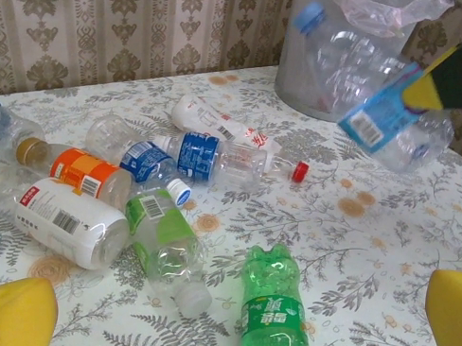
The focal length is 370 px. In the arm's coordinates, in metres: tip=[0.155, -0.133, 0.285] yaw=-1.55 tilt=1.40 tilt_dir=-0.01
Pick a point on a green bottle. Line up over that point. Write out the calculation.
Green bottle: pixel (274, 318)
Going straight down, the gripper lands: below the picture
Offset right in the picture ≈ 0.071 m
Offset up in the picture ≈ 0.123 m
Picture right, in the arm's axes = (cos(yaw), sin(yaw)) = (cos(-1.55), sin(-1.55)) = (0.021, -1.000)
Picture up, in the arm's axes = (-sin(yaw), cos(yaw)) = (1.000, 0.021)
Move = offset right × picture right + offset up × picture up = 0.071 × (0.021, -1.000) + 0.123 × (1.000, 0.021) = (0.124, -0.068) m
Goal = tip + move = (0.155, -0.133) + (0.124, -0.068) = (0.279, -0.201) m
Distance to move = √(0.124² + (-0.068)²) = 0.141 m
Lined up before the move (within 0.02 m)? 0.141 ≥ 0.02, so no
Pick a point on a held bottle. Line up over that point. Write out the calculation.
Held bottle: pixel (384, 105)
Going straight down, the gripper lands: below the picture
Offset right in the picture ≈ 0.161 m
Offset up in the picture ≈ 0.269 m
Picture right, in the arm's axes = (cos(yaw), sin(yaw)) = (cos(-1.55), sin(-1.55)) = (0.021, -1.000)
Picture up, in the arm's axes = (-sin(yaw), cos(yaw)) = (1.000, 0.021)
Move = offset right × picture right + offset up × picture up = 0.161 × (0.021, -1.000) + 0.269 × (1.000, 0.021) = (0.272, -0.155) m
Goal = tip + move = (0.155, -0.133) + (0.272, -0.155) = (0.427, -0.288) m
Distance to move = √(0.272² + (-0.155)²) = 0.313 m
Lined up before the move (within 0.02 m)? 0.313 ≥ 0.02, so no
